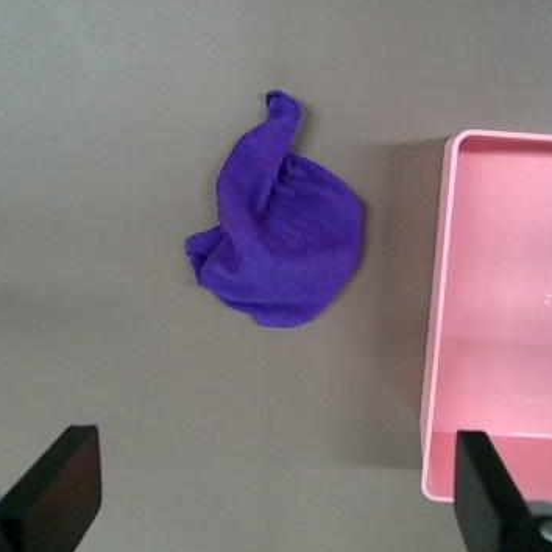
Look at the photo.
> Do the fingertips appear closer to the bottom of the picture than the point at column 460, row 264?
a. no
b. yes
b. yes
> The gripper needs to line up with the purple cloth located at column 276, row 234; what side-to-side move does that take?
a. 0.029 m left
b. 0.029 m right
a. 0.029 m left
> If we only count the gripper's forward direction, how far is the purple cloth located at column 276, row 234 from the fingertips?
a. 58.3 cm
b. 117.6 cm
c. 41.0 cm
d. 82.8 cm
c. 41.0 cm
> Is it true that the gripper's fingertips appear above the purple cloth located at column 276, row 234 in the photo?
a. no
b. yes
a. no
